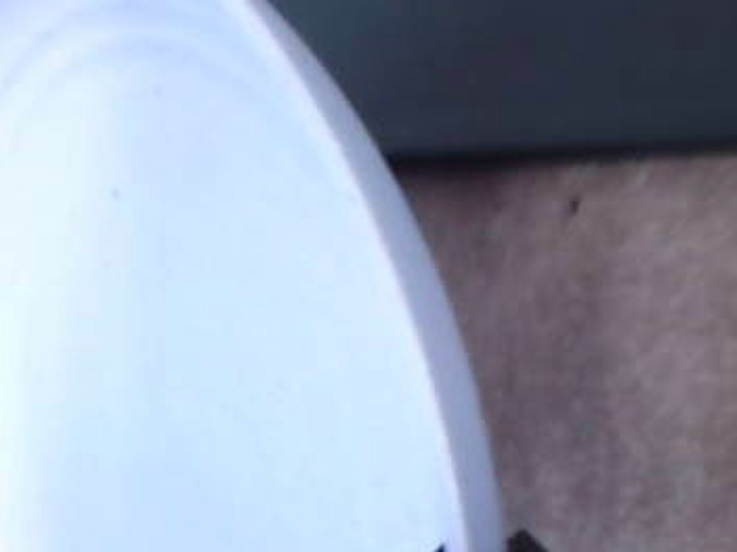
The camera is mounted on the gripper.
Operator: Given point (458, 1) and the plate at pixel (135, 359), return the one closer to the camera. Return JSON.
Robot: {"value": "plate at pixel (135, 359)"}
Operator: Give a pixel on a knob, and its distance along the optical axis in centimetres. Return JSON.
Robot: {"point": null, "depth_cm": null}
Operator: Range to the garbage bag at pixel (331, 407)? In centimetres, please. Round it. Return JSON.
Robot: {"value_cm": null}
